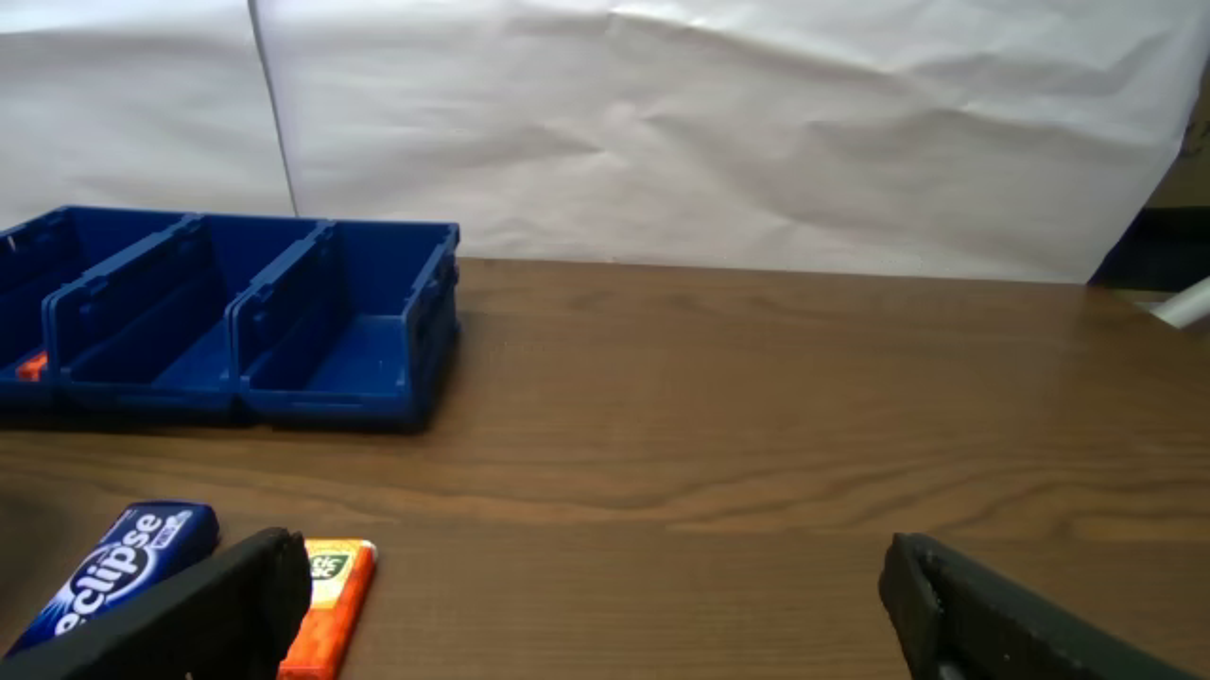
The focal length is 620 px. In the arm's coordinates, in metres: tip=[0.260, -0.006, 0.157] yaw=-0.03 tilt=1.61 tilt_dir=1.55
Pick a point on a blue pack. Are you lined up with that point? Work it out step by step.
Blue pack: pixel (121, 565)
Going straight down, the gripper lands: below the picture
Error right in the picture ≈ -0.193 m
Error up in the picture ≈ 0.079 m
Picture right, in the arm's axes = (cos(yaw), sin(yaw)) = (cos(-0.03), sin(-0.03)) = (1.000, -0.030)
Picture up, in the arm's axes = (-sin(yaw), cos(yaw)) = (0.030, 1.000)
Move = error right · picture right + error up · picture up = -0.193 · (1.000, -0.030) + 0.079 · (0.030, 1.000) = (-0.191, 0.085) m
Goal = tip + move = (0.260, -0.006) + (-0.191, 0.085) = (0.069, 0.079) m
Length of the move = √((-0.191)² + 0.085²) = 0.209 m
Lined up (within 0.02 m)? 0.209 ≥ 0.02, so no
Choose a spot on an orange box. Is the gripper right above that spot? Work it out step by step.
Orange box: pixel (333, 578)
Going straight down, the gripper lands: below the picture
Error right in the picture ≈ -0.115 m
Error up in the picture ≈ 0.091 m
Picture right, in the arm's axes = (cos(yaw), sin(yaw)) = (cos(-0.03), sin(-0.03)) = (1.000, -0.030)
Picture up, in the arm's axes = (-sin(yaw), cos(yaw)) = (0.030, 1.000)
Move = error right · picture right + error up · picture up = -0.115 · (1.000, -0.030) + 0.091 · (0.030, 1.000) = (-0.112, 0.094) m
Goal = tip + move = (0.260, -0.006) + (-0.112, 0.094) = (0.148, 0.088) m
Length of the move = √((-0.112)² + 0.094²) = 0.146 m
Lined up (within 0.02 m)? 0.146 ≥ 0.02, so no
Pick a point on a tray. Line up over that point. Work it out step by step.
Tray: pixel (229, 310)
Going straight down, the gripper lands: below the picture
Error right in the picture ≈ -0.206 m
Error up in the picture ≈ 0.199 m
Picture right, in the arm's axes = (cos(yaw), sin(yaw)) = (cos(-0.03), sin(-0.03)) = (1.000, -0.030)
Picture up, in the arm's axes = (-sin(yaw), cos(yaw)) = (0.030, 1.000)
Move = error right · picture right + error up · picture up = -0.206 · (1.000, -0.030) + 0.199 · (0.030, 1.000) = (-0.200, 0.205) m
Goal = tip + move = (0.260, -0.006) + (-0.200, 0.205) = (0.060, 0.199) m
Length of the move = √((-0.200)² + 0.205²) = 0.286 m
Lined up to begin with (within 0.02 m)? 0.286 ≥ 0.02, so no
